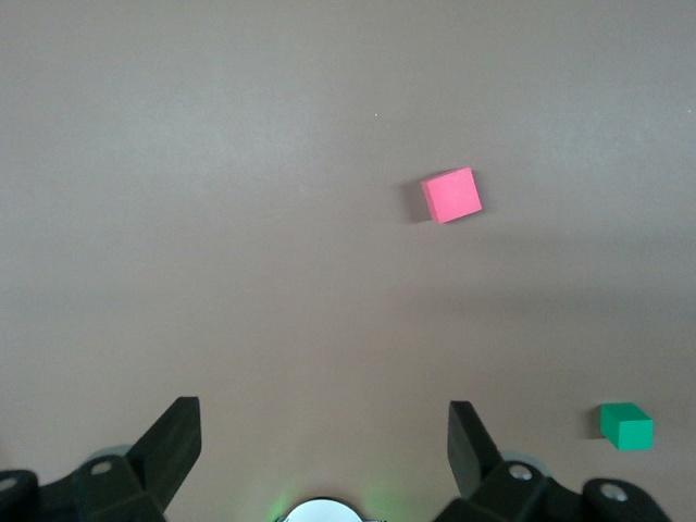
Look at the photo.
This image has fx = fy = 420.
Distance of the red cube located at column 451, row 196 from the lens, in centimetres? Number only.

55.9

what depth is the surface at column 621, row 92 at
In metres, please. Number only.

0.578

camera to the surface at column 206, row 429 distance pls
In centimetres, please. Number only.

70.8

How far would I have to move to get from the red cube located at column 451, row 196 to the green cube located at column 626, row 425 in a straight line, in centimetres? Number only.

44.1

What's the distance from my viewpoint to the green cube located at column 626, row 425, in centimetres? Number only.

62.8

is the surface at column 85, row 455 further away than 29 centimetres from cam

yep

